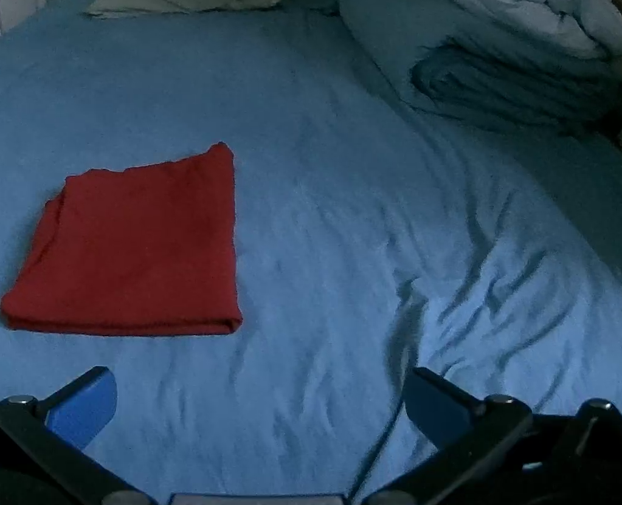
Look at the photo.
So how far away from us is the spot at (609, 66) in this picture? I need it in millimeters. 767 mm.
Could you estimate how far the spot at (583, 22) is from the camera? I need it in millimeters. 705 mm.
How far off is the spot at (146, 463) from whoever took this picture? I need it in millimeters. 296 mm.
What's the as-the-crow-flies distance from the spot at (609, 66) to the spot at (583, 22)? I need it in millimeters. 129 mm.
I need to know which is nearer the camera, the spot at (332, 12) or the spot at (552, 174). The spot at (552, 174).
